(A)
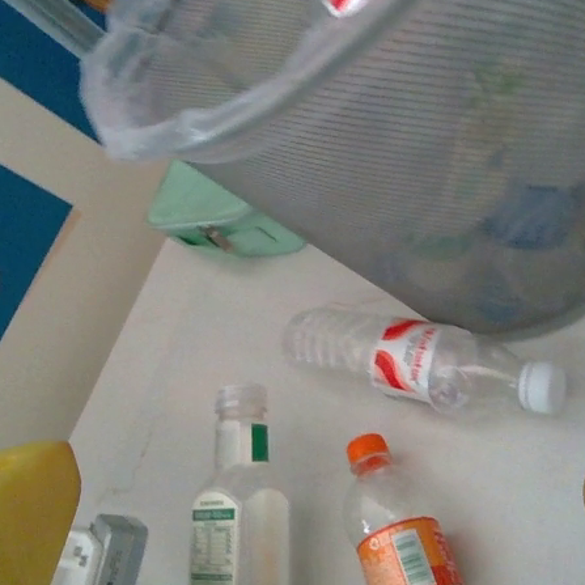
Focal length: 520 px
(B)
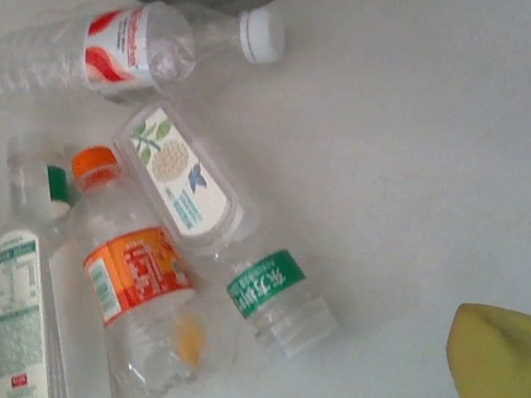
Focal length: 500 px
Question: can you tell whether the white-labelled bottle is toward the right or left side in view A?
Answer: right

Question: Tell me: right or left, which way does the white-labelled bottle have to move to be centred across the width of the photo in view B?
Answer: right

